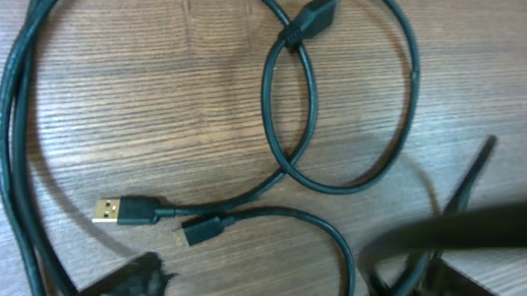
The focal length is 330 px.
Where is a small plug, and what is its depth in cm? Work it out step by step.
Location: (313, 18)
Edges: (285, 39), (337, 0)
Apparent size = sqrt((337 - 285)^2 + (39 - 0)^2) = 65 px
Physical size ≈ 4.1 cm
Depth = focal length * physical size / apparent size = 330 * 4.1 / 65 = 20.8 cm
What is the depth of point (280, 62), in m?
0.21
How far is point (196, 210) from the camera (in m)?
0.19
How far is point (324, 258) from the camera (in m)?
0.22
